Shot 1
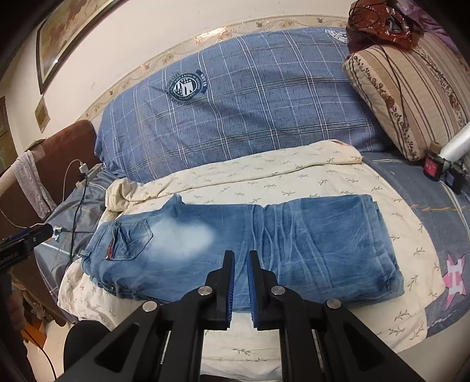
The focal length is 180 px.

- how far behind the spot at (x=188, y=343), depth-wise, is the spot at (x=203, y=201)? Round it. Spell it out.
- fifteen inches
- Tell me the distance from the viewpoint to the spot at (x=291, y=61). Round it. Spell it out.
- sixteen inches
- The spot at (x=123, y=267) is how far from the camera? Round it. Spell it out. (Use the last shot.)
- eleven inches
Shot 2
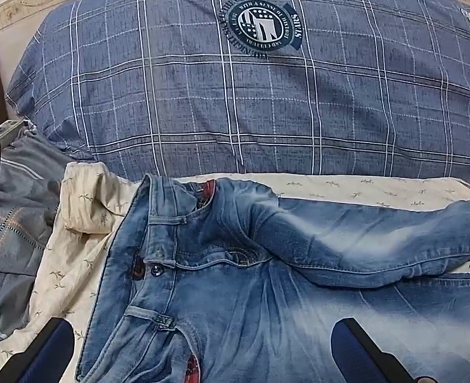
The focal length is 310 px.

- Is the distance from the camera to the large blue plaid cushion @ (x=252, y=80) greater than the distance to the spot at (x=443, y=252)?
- yes
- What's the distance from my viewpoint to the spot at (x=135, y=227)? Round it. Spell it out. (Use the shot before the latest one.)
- fourteen inches
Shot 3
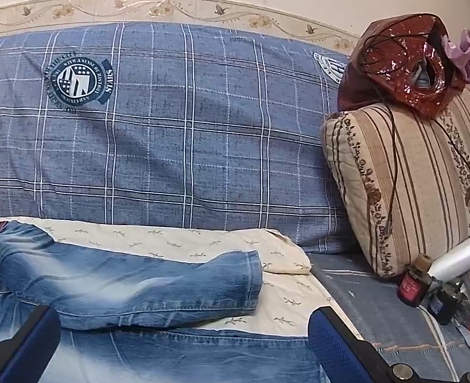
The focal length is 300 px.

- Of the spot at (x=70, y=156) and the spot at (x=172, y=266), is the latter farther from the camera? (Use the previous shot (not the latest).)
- no
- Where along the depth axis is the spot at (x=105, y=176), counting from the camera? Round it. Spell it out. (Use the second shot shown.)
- nineteen inches
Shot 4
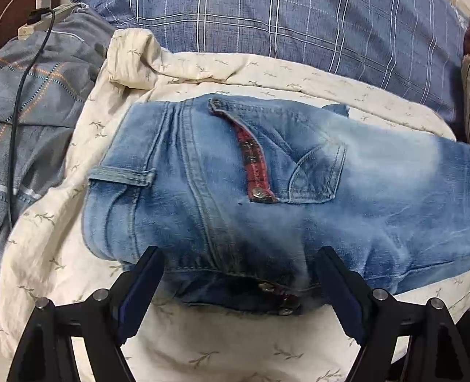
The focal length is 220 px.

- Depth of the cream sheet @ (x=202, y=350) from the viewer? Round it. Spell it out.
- five inches
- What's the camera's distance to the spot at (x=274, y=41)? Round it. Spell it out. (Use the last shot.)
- fifteen inches
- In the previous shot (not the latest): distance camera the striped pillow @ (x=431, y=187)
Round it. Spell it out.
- nineteen inches
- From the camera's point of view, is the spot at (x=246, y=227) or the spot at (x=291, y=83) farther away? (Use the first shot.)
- the spot at (x=291, y=83)
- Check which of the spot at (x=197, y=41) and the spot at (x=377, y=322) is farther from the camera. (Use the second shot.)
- the spot at (x=197, y=41)
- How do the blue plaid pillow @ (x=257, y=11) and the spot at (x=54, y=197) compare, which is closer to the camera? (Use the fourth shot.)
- the spot at (x=54, y=197)
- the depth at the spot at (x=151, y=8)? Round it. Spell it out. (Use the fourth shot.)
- thirteen inches
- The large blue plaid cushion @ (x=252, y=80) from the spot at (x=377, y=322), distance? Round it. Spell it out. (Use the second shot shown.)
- eighteen inches
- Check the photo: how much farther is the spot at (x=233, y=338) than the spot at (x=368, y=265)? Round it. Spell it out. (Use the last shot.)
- one inch
